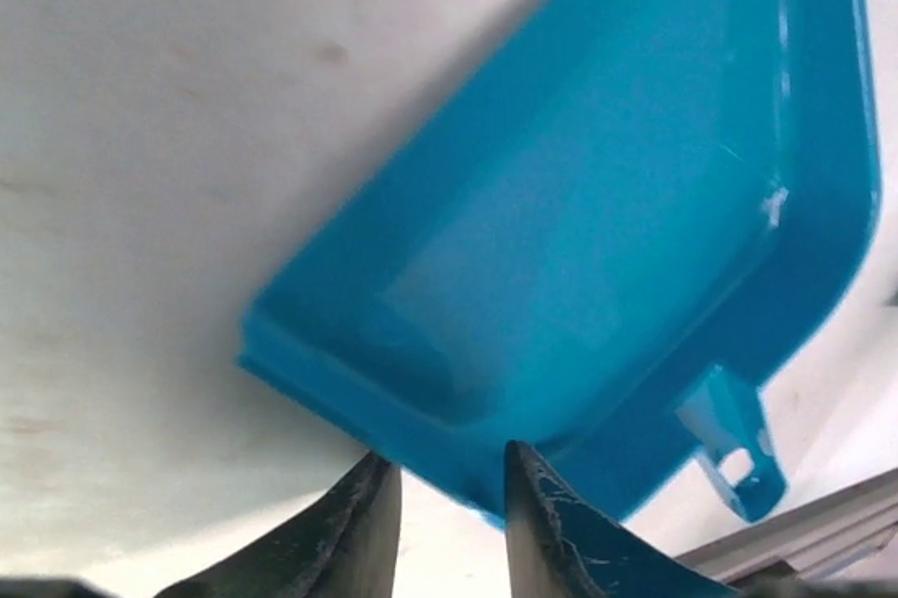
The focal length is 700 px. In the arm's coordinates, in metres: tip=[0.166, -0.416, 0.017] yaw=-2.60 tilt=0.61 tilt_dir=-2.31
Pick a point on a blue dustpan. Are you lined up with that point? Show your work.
Blue dustpan: pixel (557, 293)
Where the gripper would land if it went straight down: (440, 457)
Offset right in the image ≈ 0.034 m
Offset up in the image ≈ 0.026 m
Image right, in the arm's axes = (cos(yaw), sin(yaw)) = (cos(-2.60), sin(-2.60)) = (-0.857, -0.516)
Image up, in the arm's axes = (-sin(yaw), cos(yaw)) = (0.516, -0.857)
Move = offset right × image right + offset up × image up = 0.034 × (-0.857, -0.516) + 0.026 × (0.516, -0.857) = (-0.016, -0.040) m
Goal = tip + move = (0.166, -0.416) + (-0.016, -0.040) = (0.150, -0.456) m
Length of the move = √((-0.016)² + (-0.040)²) = 0.043 m
Lined up (within 0.02 m)? 0.043 ≥ 0.02, so no
